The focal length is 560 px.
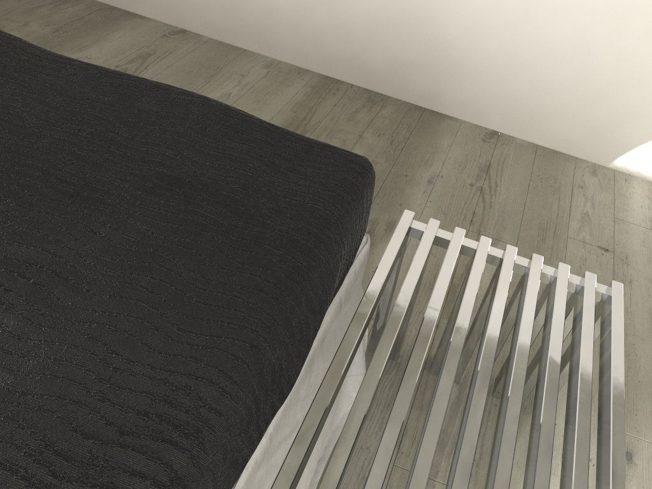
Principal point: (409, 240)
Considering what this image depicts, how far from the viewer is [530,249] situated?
2.29 meters

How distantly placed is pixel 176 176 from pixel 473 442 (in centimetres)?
73

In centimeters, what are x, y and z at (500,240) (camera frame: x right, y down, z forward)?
(38, 0, 230)

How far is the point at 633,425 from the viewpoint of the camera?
1774 millimetres

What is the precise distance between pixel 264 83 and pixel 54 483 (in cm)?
247

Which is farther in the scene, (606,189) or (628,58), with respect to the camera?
(606,189)

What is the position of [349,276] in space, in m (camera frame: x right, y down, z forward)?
(-0.14, 0.08, 1.28)

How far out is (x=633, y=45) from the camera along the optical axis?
8.14ft

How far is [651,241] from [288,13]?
209cm

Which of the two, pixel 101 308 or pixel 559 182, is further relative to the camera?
pixel 559 182

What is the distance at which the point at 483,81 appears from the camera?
2781mm

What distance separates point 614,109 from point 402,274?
1.42 metres

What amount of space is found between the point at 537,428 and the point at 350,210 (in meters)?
0.56

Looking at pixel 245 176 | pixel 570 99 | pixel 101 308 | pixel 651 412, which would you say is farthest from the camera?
pixel 570 99

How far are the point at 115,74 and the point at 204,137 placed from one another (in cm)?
31

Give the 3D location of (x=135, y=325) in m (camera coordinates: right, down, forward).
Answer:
(-0.39, 0.12, 0.79)

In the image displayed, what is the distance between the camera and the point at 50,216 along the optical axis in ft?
2.93

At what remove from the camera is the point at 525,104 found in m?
2.80

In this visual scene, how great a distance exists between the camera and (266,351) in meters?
0.82

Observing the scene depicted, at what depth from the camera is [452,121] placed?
291 cm

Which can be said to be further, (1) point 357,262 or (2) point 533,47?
(2) point 533,47

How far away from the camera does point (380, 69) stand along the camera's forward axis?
2.89 m

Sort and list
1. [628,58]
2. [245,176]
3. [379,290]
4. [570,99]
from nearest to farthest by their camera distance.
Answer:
[245,176]
[379,290]
[628,58]
[570,99]
